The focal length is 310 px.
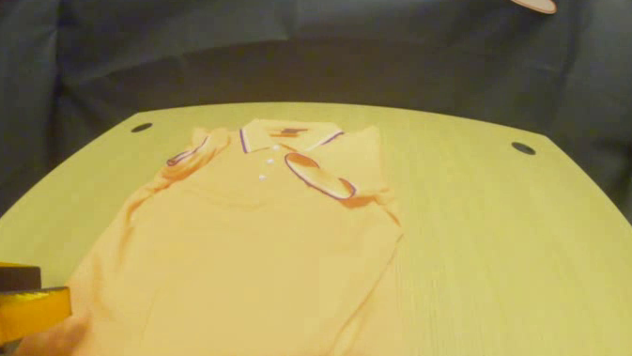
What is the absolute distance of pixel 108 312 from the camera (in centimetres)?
19.0

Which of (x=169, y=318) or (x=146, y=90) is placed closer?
(x=169, y=318)

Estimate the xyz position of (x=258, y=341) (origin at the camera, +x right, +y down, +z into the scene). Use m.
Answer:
(-0.043, 0.127, 0.178)

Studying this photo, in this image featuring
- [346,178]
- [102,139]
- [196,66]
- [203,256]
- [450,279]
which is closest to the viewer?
[450,279]

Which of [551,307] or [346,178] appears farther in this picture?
[346,178]

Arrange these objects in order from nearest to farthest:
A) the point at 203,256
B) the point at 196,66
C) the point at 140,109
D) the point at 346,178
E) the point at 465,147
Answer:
1. the point at 203,256
2. the point at 346,178
3. the point at 465,147
4. the point at 196,66
5. the point at 140,109

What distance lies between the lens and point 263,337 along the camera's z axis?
0.181 metres

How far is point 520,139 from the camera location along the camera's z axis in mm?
561

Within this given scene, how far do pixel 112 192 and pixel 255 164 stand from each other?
0.734 ft

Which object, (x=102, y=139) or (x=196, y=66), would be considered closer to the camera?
(x=102, y=139)

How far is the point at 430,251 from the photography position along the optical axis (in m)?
0.263

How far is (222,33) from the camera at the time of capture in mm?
624

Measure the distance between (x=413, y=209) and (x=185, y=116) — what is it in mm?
586

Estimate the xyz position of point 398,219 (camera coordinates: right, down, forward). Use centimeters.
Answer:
(8.7, 4.8, 30.6)

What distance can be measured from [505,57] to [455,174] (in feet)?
1.403

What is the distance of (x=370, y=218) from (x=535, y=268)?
18.9 cm

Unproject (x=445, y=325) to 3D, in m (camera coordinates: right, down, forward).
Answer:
(0.100, 0.124, 0.188)

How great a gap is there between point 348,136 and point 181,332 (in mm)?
391

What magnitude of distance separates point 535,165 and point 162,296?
60.0 cm

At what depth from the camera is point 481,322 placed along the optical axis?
0.610 ft

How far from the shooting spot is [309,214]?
1.016 feet

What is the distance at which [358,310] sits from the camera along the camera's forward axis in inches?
7.98

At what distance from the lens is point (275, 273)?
0.775ft
